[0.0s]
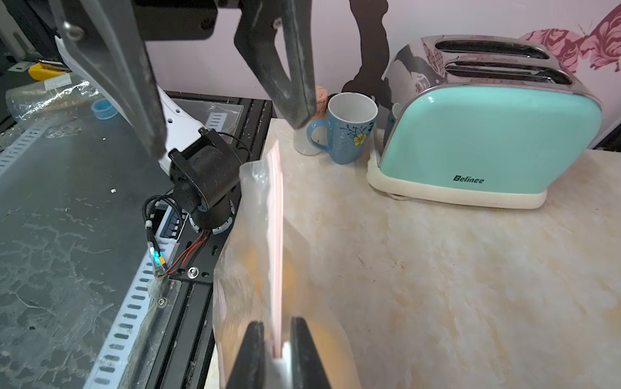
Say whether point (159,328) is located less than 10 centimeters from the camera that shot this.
No.
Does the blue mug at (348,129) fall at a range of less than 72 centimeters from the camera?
Yes.
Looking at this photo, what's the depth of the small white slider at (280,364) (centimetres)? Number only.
8.3
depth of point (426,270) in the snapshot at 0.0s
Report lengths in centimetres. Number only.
42.5
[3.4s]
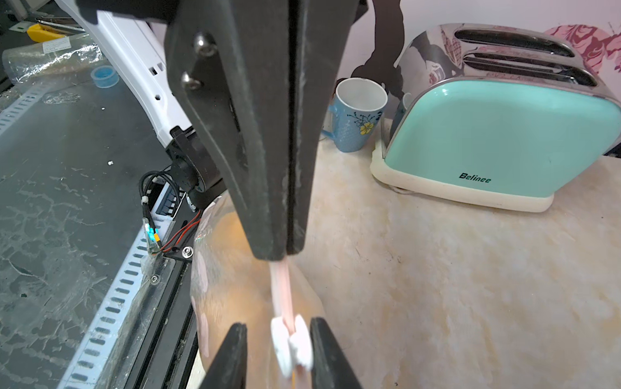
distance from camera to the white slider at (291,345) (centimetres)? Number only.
8.6
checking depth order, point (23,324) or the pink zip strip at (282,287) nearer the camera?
pink zip strip at (282,287)
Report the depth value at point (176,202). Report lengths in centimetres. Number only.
40.7
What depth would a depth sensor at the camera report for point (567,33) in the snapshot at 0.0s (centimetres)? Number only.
51.3
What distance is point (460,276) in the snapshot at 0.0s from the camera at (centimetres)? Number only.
42.6
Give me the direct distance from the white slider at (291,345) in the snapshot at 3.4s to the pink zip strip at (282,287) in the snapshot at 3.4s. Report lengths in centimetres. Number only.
1.6
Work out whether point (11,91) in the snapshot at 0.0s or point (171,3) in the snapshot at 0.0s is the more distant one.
point (11,91) in the snapshot at 0.0s
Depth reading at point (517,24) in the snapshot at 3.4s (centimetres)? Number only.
48.7
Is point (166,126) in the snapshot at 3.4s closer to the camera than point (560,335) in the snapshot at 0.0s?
Yes.
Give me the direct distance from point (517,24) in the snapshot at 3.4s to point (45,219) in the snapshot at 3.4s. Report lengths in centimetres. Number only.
79.8
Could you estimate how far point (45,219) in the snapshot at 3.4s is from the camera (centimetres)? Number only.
36.6
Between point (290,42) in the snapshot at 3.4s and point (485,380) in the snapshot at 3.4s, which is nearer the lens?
point (290,42) in the snapshot at 3.4s
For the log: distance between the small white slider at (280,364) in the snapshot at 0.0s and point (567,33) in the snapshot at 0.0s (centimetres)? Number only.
68.6
